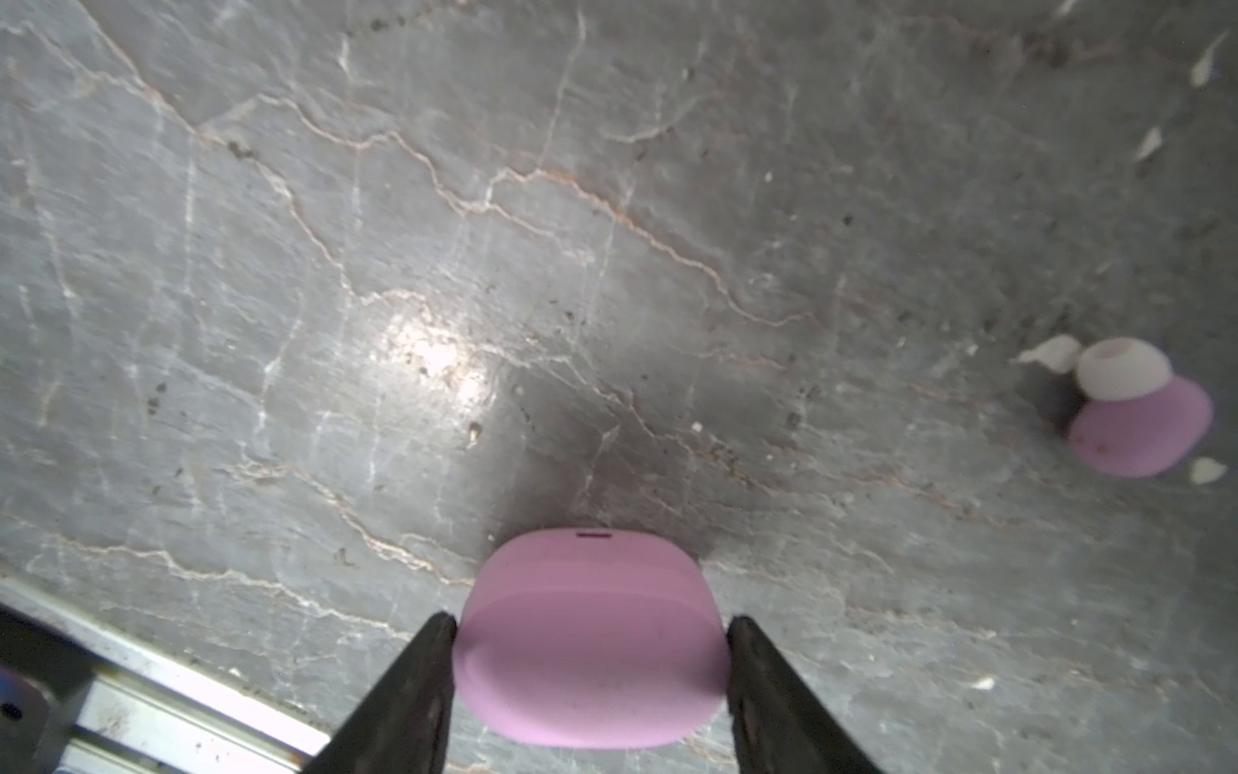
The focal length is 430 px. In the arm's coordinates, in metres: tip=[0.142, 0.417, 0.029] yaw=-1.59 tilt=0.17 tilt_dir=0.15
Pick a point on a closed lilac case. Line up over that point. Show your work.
Closed lilac case: pixel (589, 576)
Spot straight below the gripper: (590, 571)
Gap right in the image ≈ 0.001 m
Gap up in the image ≈ 0.014 m
Image right, in the arm's axes = (cos(yaw), sin(yaw)) = (cos(-1.59), sin(-1.59)) = (-0.019, -1.000)
Image up, in the arm's axes = (-sin(yaw), cos(yaw)) = (1.000, -0.019)
Move = gap right · image right + gap up · image up = 0.001 · (-0.019, -1.000) + 0.014 · (1.000, -0.019) = (0.014, -0.001) m
Target = tip + move = (0.142, 0.417) + (0.014, -0.001) = (0.156, 0.416) m
Distance to move = √(0.014² + (-0.001)²) = 0.014 m
Lined up before moving (within 0.02 m)? 0.014 < 0.02, so yes
